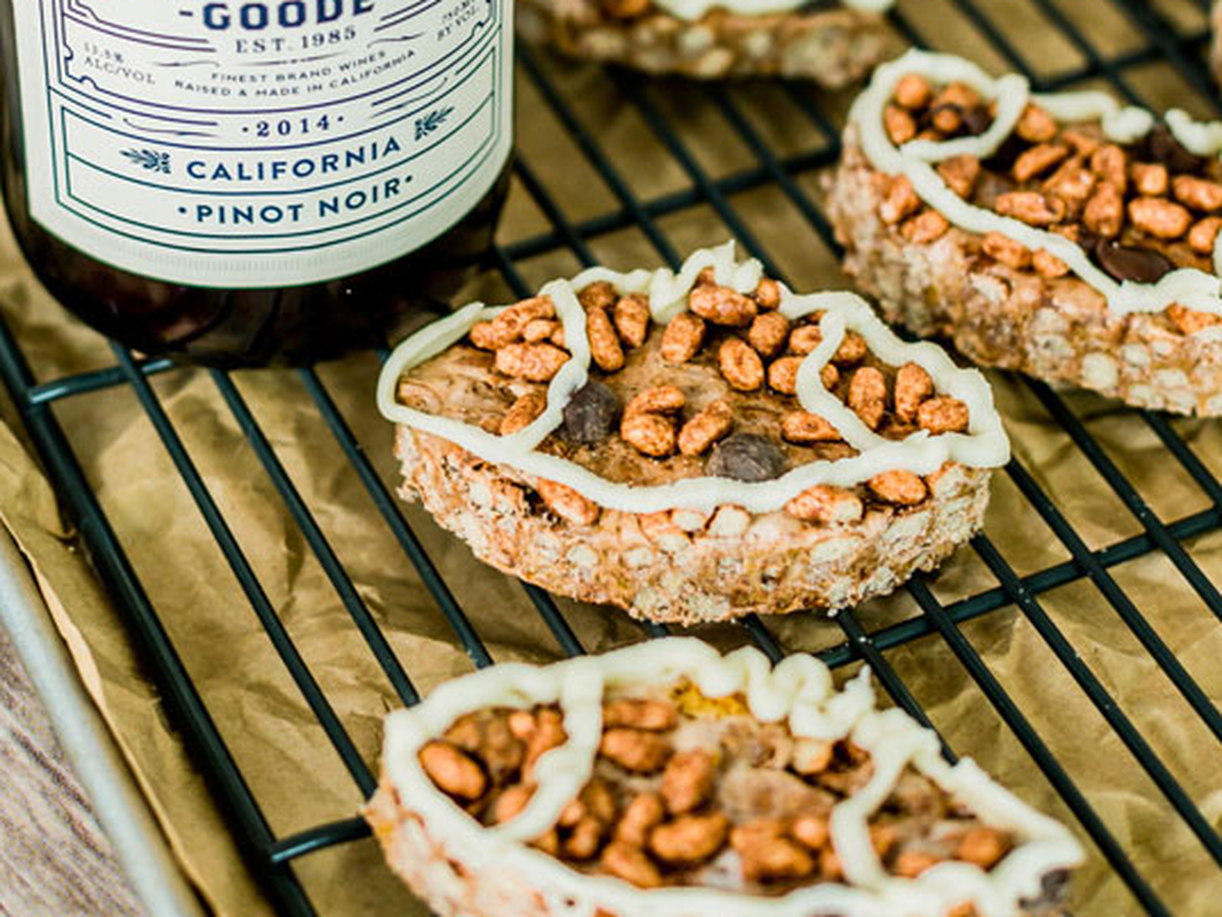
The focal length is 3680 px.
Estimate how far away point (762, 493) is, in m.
0.568
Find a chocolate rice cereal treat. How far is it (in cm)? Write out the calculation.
Position in the image: (719, 845)
Edges: (384, 776), (1061, 906)
Size in pixels = sqrt((1061 - 384)^2 + (906 - 776)^2) = 689 px
Physical size ≈ 9.9 cm
Depth = focal length * physical size / size in pixels = 3680 * 9.9 / 689 = 52.9 cm
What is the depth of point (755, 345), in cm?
59.4
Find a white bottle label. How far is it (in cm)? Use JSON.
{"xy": [263, 14], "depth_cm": 55.7}
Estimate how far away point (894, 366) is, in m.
0.600
